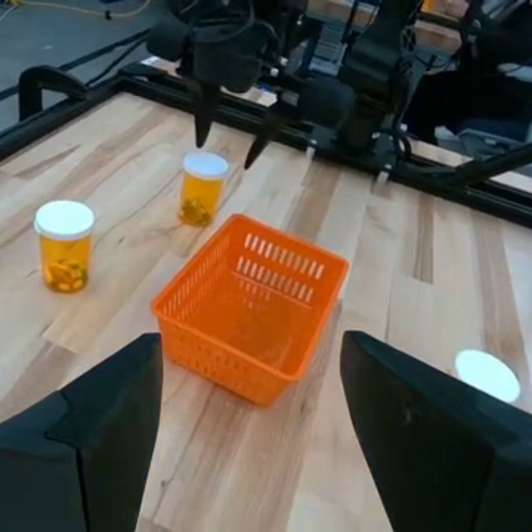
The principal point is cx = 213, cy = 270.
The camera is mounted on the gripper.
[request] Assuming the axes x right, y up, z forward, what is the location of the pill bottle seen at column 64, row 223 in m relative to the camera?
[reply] [-0.114, 0.036, 0.368]
